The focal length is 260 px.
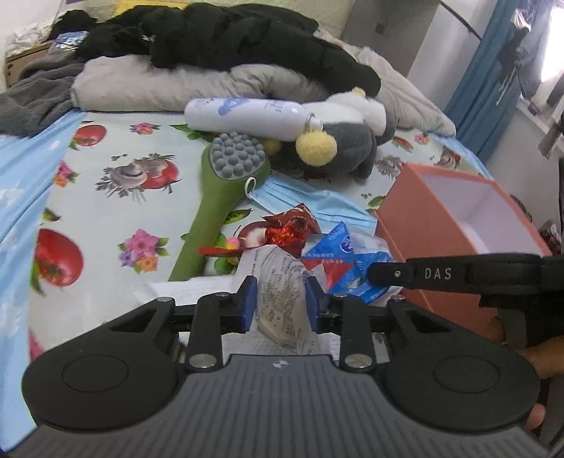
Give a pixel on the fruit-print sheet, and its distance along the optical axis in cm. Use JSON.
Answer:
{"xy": [106, 211], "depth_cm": 27.4}

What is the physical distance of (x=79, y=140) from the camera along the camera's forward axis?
330 millimetres

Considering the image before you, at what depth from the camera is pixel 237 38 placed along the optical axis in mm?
483

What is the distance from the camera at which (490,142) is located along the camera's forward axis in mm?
1751

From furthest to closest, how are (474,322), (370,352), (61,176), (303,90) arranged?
(303,90)
(61,176)
(474,322)
(370,352)

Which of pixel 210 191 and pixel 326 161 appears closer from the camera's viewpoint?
pixel 210 191

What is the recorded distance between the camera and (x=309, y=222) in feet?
1.057

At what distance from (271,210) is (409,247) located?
0.185m

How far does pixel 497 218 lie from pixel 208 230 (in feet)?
1.765

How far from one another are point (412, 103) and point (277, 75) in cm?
56.6

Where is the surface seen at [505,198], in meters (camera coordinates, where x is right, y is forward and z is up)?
(0.449, 0.384, 0.046)

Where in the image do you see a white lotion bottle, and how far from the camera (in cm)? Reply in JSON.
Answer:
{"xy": [247, 113], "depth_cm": 35.8}

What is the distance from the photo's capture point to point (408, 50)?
5.086ft

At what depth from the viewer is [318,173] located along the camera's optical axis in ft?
1.457

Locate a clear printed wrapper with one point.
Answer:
(279,282)

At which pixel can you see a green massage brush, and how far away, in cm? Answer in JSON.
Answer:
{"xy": [226, 176], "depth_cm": 32.3}

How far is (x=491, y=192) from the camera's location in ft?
1.363

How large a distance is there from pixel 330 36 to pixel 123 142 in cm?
113.0

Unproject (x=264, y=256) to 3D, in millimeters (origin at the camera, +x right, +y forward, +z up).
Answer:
(-10, 156, -21)

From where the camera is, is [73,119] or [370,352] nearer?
[370,352]

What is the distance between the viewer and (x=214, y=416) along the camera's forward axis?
0.041 metres
